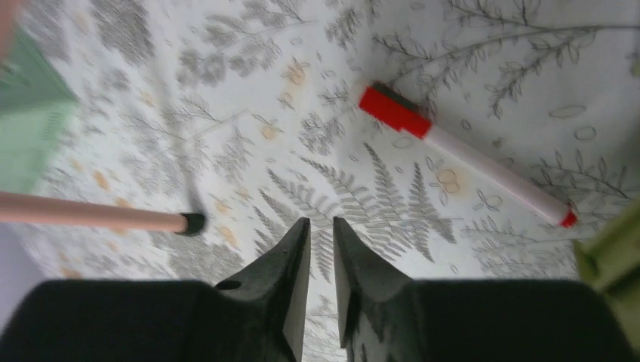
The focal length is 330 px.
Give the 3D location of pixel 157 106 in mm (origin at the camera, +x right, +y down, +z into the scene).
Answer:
(-122, -57, 238)

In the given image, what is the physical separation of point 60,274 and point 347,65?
0.64 meters

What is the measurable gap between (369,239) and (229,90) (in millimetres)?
126

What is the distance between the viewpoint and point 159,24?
0.662 feet

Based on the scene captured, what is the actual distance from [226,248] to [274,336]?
23.1 centimetres

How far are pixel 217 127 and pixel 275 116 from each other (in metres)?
0.05

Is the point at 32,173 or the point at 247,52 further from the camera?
the point at 32,173

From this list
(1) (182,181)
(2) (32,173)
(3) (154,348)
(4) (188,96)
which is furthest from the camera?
(2) (32,173)

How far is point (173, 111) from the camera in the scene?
0.764ft

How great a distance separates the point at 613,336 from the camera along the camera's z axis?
0.03 metres

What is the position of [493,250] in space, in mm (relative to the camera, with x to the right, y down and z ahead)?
(87, 34, 167)

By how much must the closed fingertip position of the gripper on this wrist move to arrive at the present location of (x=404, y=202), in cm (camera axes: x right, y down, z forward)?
(4.5, -0.9, 2.9)

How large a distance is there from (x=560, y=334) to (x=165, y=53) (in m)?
0.24

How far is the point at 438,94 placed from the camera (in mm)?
145

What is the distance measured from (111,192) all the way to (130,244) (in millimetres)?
69

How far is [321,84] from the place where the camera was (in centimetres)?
17.0

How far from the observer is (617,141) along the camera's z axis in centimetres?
12.3

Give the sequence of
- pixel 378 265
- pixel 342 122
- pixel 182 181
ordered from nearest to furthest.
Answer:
pixel 378 265 → pixel 342 122 → pixel 182 181

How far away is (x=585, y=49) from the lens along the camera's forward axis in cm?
11.6

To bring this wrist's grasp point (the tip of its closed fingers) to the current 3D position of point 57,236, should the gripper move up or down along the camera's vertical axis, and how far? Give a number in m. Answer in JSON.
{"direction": "down", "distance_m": 0.057}

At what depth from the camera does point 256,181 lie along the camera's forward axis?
0.23 meters

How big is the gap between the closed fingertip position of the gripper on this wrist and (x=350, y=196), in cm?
4.9

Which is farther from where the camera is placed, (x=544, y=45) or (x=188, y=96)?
(x=188, y=96)

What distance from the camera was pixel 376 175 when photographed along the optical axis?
178 millimetres

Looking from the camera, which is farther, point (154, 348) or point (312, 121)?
point (312, 121)

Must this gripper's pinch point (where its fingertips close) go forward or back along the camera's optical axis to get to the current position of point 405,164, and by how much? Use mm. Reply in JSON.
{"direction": "forward", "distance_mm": 19}

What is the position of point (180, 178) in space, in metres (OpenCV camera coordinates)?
(-0.117, -0.005, 0.265)
